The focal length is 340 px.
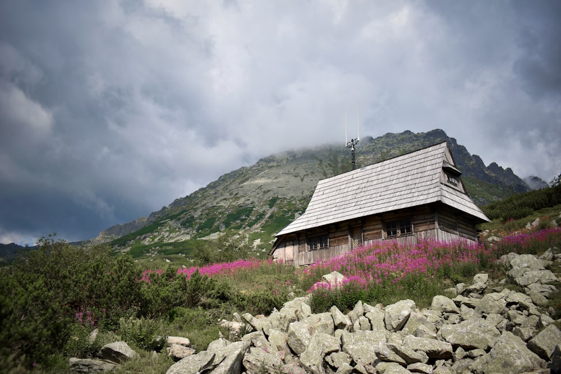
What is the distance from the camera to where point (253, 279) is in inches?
635

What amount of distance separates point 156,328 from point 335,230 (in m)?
16.2

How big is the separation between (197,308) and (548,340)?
1010cm

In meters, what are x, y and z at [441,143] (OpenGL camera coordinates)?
(11.13, 2.99, -23.30)

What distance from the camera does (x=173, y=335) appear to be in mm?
10055

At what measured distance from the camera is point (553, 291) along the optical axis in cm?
941

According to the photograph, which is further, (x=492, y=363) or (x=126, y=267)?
(x=126, y=267)

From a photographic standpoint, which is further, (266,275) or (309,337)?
(266,275)

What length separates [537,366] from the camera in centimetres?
690

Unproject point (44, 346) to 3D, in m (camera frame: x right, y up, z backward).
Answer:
(-4.58, -3.10, -6.51)

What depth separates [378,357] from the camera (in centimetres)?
813

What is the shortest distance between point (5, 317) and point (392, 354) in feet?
26.3

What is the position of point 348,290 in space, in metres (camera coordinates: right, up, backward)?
(2.54, -3.86, -12.52)

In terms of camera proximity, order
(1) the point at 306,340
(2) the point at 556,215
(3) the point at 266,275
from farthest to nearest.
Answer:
(2) the point at 556,215 > (3) the point at 266,275 > (1) the point at 306,340

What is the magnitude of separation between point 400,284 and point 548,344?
5567 mm

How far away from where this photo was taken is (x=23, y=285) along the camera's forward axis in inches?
325

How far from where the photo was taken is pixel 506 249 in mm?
13844

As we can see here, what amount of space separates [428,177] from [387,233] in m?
4.36

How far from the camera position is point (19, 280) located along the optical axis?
334 inches

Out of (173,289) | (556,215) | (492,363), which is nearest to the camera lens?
(492,363)

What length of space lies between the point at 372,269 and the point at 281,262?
22.0 feet

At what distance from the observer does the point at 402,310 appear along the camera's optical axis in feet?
32.3

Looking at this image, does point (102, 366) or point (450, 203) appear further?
point (450, 203)
